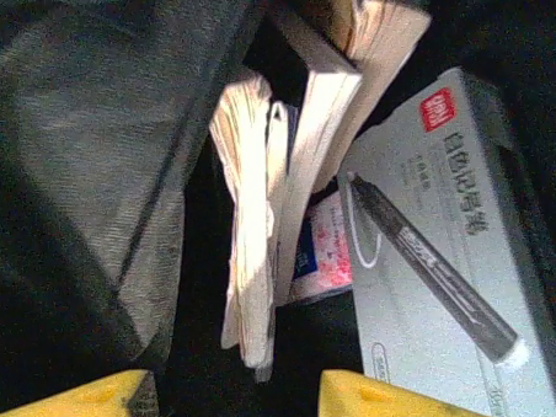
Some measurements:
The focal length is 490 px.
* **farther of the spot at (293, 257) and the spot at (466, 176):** the spot at (293, 257)
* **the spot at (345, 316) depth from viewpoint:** 280 mm
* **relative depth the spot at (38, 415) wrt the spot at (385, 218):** -159 mm
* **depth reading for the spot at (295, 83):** 214 mm
